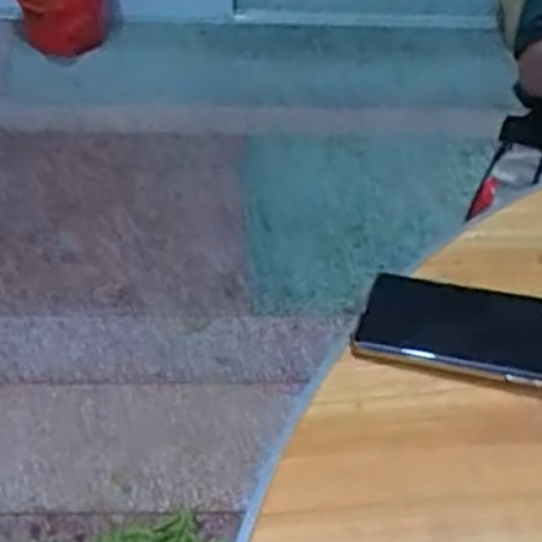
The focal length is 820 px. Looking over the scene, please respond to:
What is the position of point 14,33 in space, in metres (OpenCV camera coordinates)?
(-0.757, -0.690, 2.486)

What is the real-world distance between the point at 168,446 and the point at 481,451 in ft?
3.448

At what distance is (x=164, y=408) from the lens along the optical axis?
1.493 m

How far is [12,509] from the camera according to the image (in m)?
1.293

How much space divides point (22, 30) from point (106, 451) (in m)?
1.477

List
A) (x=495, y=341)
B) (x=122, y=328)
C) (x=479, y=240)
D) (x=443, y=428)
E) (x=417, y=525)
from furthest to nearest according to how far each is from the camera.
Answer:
1. (x=122, y=328)
2. (x=479, y=240)
3. (x=495, y=341)
4. (x=443, y=428)
5. (x=417, y=525)

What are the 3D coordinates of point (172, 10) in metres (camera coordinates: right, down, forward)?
(-0.277, -0.725, 2.387)

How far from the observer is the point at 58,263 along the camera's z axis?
1886mm

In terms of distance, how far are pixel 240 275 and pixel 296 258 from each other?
13.6 cm

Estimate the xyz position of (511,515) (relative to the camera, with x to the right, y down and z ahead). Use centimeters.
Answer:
(11.3, 11.5, 37.5)

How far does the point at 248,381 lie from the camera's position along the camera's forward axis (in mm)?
1582

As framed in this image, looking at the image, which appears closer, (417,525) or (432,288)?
(417,525)

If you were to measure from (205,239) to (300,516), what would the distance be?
1575 mm

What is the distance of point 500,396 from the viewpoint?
43.9 centimetres

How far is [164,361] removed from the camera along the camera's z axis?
1.585 m

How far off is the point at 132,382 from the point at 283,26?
136.8 cm

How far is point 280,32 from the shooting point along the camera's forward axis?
8.196 ft

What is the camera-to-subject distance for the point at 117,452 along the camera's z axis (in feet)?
4.538

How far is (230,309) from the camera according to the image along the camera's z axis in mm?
1779

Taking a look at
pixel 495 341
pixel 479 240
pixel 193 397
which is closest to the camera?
pixel 495 341

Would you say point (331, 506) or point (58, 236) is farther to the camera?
point (58, 236)

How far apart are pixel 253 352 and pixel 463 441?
1.250 meters

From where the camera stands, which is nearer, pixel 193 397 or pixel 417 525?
pixel 417 525
